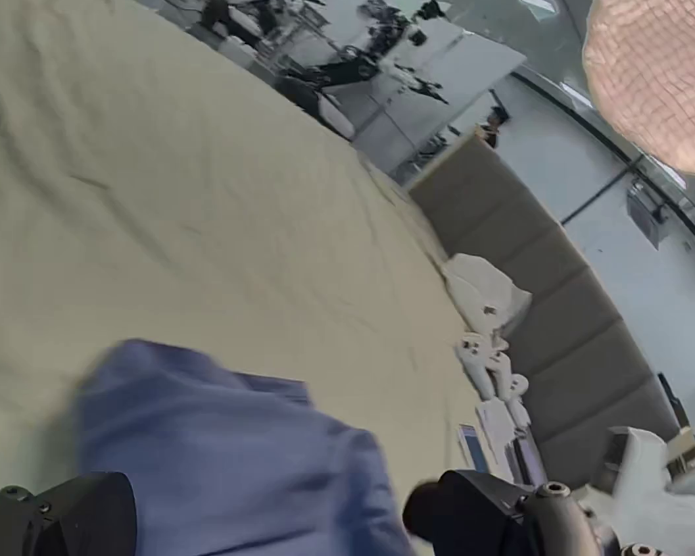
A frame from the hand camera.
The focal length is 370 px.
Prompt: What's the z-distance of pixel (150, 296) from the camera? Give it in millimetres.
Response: 232 mm.

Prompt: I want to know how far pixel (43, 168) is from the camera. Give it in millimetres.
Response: 209 mm.

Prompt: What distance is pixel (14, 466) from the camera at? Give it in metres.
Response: 0.103 m.

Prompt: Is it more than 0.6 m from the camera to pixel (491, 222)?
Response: Yes.

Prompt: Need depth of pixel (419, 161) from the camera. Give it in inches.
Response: 119.8 in.

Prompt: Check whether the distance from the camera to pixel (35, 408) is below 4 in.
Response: No.

